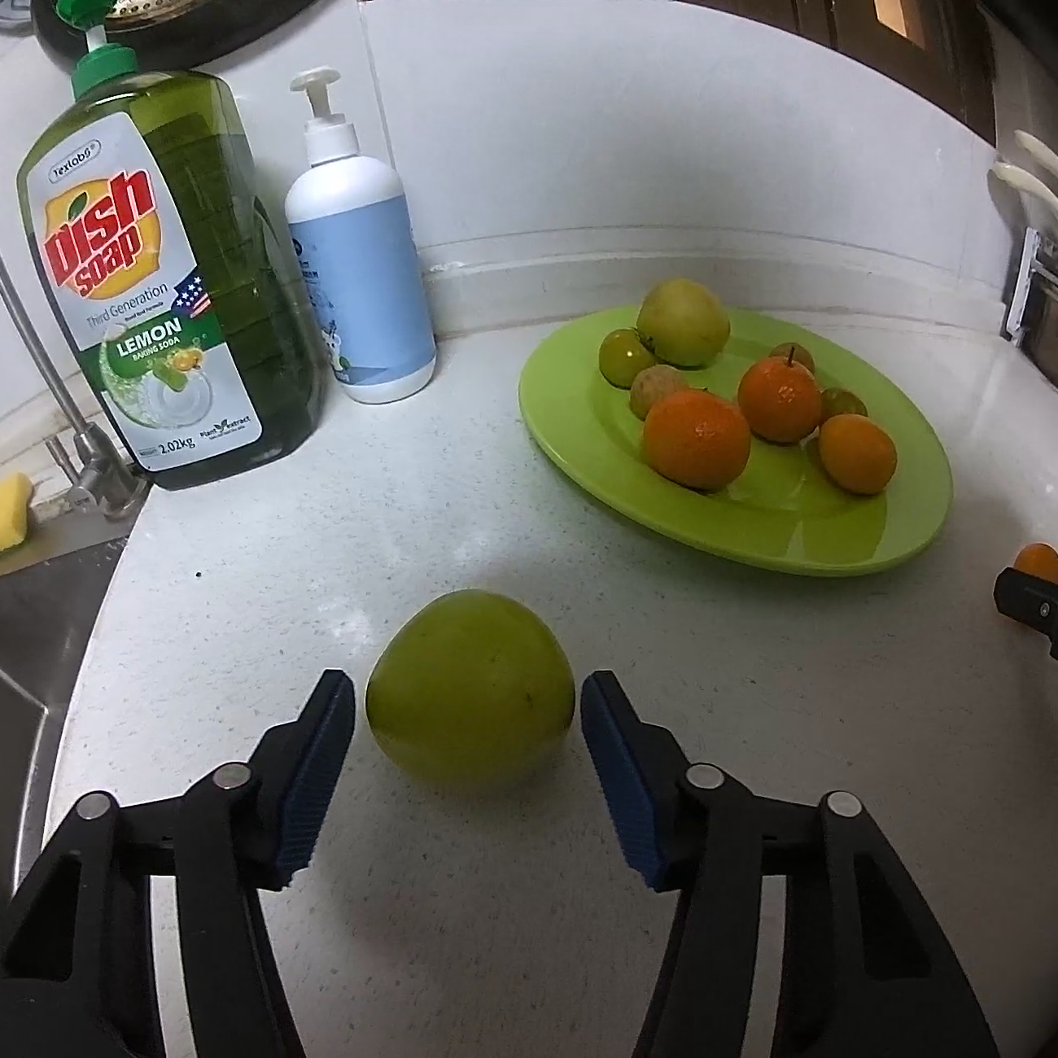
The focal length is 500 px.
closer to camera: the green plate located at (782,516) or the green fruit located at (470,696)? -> It looks like the green fruit is nearer.
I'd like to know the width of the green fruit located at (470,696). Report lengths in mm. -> Looks like 46 millimetres.
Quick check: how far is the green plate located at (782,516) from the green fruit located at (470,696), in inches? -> 5.5 inches
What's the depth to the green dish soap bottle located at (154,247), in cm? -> About 14.8 centimetres from the camera.
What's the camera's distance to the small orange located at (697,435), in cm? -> About 15.9 centimetres.
